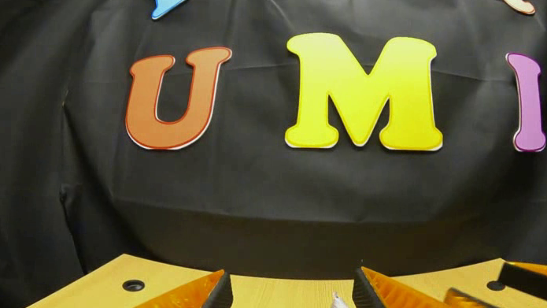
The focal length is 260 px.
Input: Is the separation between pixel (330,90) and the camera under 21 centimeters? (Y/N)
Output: N
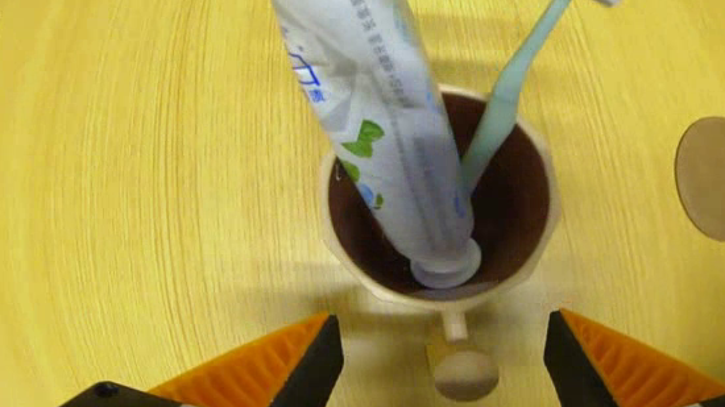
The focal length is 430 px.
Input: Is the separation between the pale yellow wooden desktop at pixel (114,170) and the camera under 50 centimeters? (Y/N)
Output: Y
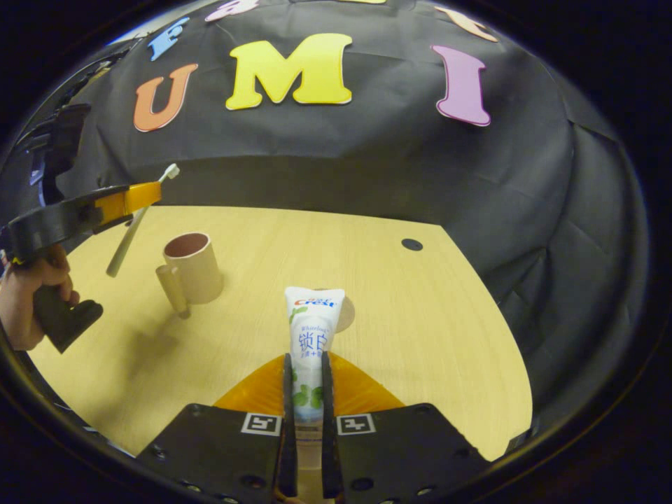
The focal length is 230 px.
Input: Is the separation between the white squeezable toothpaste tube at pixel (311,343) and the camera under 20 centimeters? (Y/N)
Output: Y
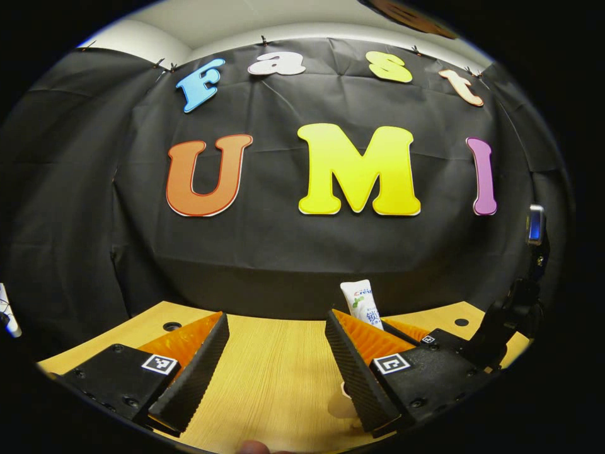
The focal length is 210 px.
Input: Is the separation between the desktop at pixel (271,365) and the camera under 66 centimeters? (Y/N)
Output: Y
